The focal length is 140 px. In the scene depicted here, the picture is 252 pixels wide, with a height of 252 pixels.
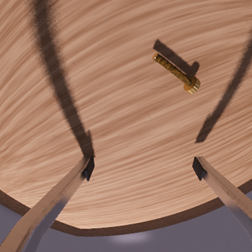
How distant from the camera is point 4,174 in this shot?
162 mm

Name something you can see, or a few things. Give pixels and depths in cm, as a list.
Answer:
- bolt (190, 83): 8.3 cm

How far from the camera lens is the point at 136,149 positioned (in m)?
0.130

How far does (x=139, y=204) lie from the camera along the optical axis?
0.724 feet

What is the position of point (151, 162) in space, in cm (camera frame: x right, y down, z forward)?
(2.6, 3.8, 14.4)

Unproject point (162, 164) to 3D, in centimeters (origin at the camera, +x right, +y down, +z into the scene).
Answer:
(3.8, 4.1, 14.8)

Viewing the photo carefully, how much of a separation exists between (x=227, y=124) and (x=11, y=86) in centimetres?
19.2

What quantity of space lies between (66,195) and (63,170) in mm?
68

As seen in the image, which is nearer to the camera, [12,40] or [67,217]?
[12,40]

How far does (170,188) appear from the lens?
18.9cm

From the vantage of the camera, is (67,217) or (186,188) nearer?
(186,188)

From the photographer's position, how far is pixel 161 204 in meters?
0.228

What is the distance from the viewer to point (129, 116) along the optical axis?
0.107m

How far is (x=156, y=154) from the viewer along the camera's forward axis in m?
0.137

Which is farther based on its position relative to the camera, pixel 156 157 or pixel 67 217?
pixel 67 217

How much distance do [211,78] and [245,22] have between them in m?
0.054

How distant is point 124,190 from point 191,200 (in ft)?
0.511

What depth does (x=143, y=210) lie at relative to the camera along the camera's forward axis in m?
0.242
